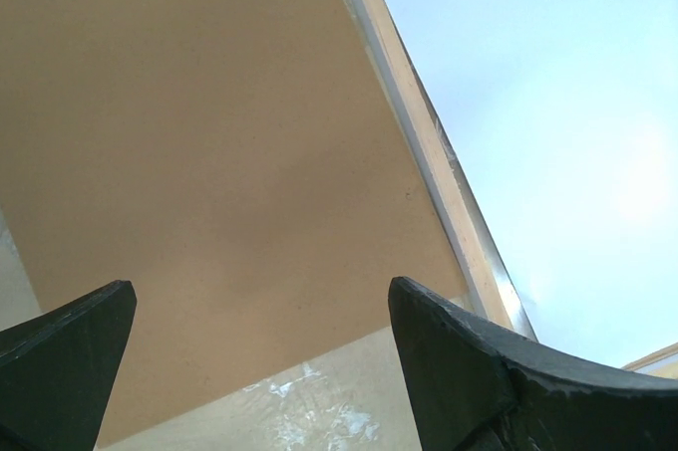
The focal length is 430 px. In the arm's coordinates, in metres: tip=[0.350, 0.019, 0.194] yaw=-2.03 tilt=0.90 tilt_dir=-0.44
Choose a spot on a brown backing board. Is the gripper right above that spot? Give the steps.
Brown backing board: at (198, 162)
Spot straight below the gripper: (275, 266)
Gap right in the image ≈ -0.059 m
Gap up in the image ≈ 0.078 m
Image right, in the arm's axes = (cos(yaw), sin(yaw)) = (cos(-2.03), sin(-2.03)) = (-0.443, -0.896)
Image up, in the arm's axes = (-sin(yaw), cos(yaw)) = (0.896, -0.443)
Move = gap right × image right + gap up × image up = -0.059 × (-0.443, -0.896) + 0.078 × (0.896, -0.443) = (0.096, 0.018) m
Target = tip + move = (0.350, 0.019) + (0.096, 0.018) = (0.446, 0.037) m
Length of the move = √(0.096² + 0.018²) = 0.098 m
Lined up (within 0.02 m)? 0.098 ≥ 0.02, so no
